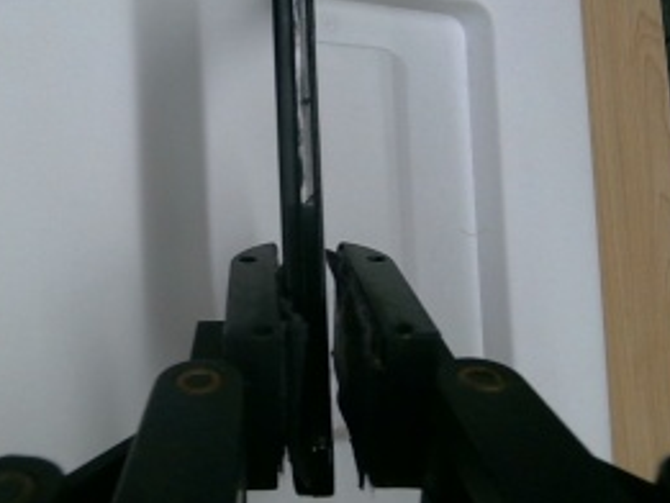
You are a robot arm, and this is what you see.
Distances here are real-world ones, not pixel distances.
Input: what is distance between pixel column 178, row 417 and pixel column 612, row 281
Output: 35.8cm
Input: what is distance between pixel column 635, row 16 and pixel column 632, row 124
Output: 7.1cm
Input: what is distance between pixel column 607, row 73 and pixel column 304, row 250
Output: 34.2cm
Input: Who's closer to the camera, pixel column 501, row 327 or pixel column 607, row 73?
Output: pixel column 501, row 327
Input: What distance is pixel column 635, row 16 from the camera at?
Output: 38.7cm
